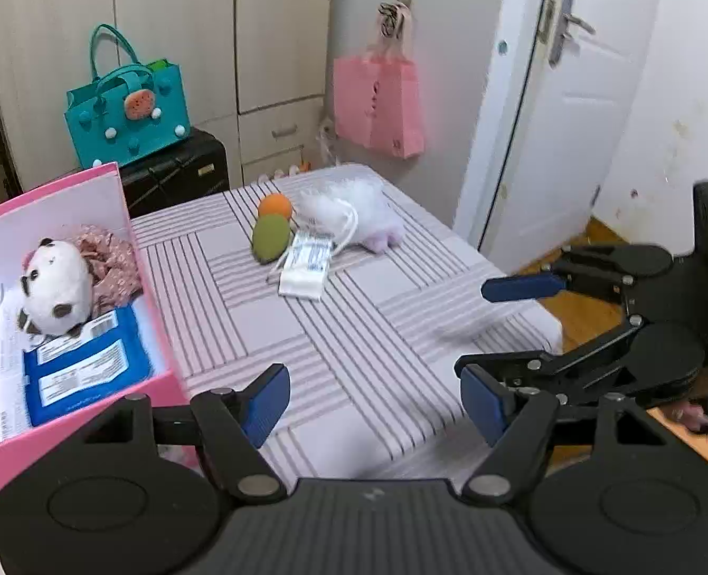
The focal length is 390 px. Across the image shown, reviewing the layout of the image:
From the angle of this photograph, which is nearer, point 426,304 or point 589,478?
point 589,478

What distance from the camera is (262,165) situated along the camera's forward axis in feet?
4.32

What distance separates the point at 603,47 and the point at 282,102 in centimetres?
108.4

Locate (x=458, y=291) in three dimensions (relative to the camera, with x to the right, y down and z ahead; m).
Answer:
(0.108, 0.005, 0.398)

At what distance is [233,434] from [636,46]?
5.526 ft

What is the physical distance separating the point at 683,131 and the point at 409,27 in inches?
47.40

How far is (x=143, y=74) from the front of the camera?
718 mm

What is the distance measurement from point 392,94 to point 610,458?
1.05 m

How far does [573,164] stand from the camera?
119.8 cm

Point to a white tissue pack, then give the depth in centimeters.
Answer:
(307, 266), 37.8 centimeters

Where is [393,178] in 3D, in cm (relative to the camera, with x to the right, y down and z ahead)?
(12.1, -34.3, 120.0)

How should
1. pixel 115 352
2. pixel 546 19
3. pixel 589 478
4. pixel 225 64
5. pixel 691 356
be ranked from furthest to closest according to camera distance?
pixel 225 64 → pixel 546 19 → pixel 115 352 → pixel 691 356 → pixel 589 478

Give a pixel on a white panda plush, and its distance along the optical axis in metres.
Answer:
(56,287), 0.255 metres

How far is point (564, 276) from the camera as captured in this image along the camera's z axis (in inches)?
9.25

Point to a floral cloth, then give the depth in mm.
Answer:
(112, 263), 325 mm

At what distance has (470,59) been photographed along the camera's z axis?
0.80 metres

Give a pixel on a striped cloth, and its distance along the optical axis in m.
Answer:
[347,334], 0.348 m

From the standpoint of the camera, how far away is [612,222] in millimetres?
1535

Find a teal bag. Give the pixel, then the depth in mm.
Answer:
[128,107], 707 mm

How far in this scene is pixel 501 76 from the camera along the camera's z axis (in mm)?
796

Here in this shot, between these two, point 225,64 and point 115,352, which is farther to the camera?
point 225,64

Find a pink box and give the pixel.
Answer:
(64,432)

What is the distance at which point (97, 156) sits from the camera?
2.433 ft
